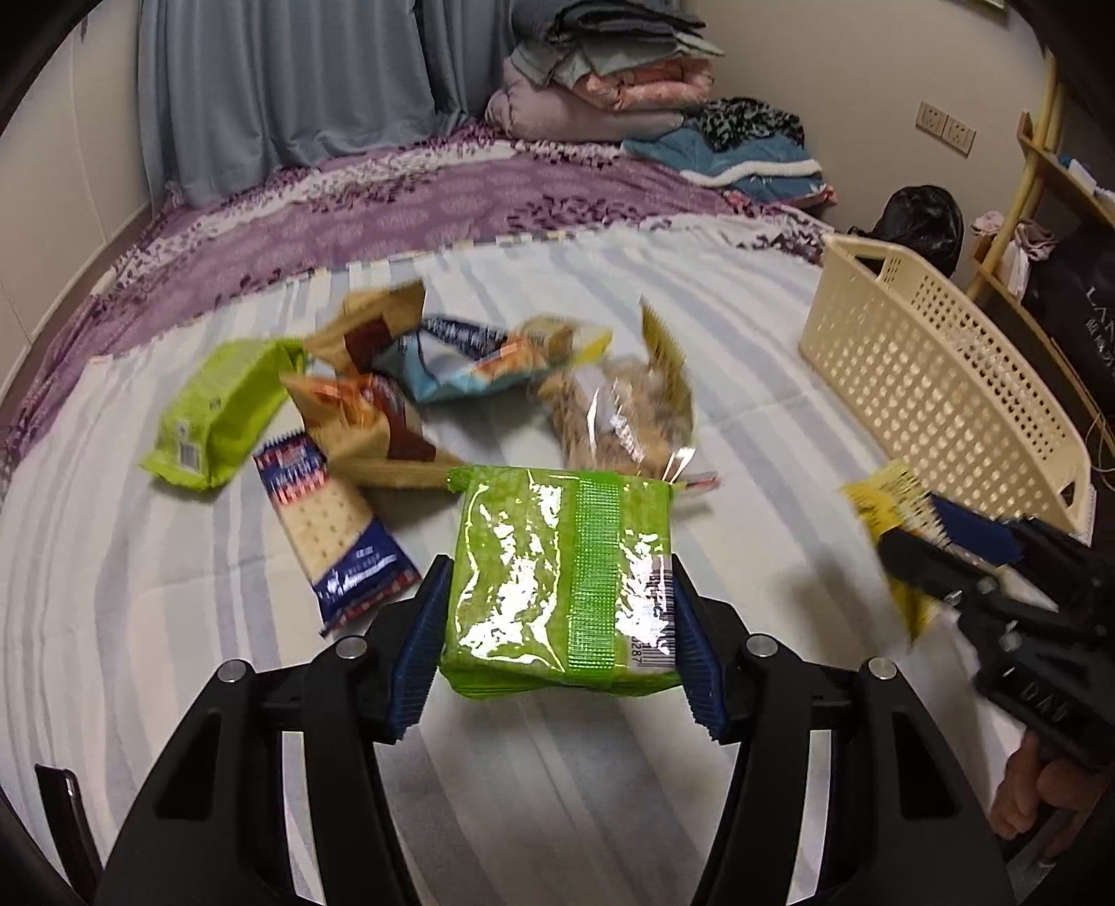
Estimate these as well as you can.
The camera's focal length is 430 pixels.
Operator: How wide does the green snack pack located at 558,579 measure? (Unit: centimetres)
Robot: 5.4
Operator: Say the depth of the green snack pack located at 558,579. (Unit: centimetres)
Robot: 10.0
Operator: Between the yellow packet and the blue cracker pack located at 335,516, which is at greater depth?
Robot: blue cracker pack
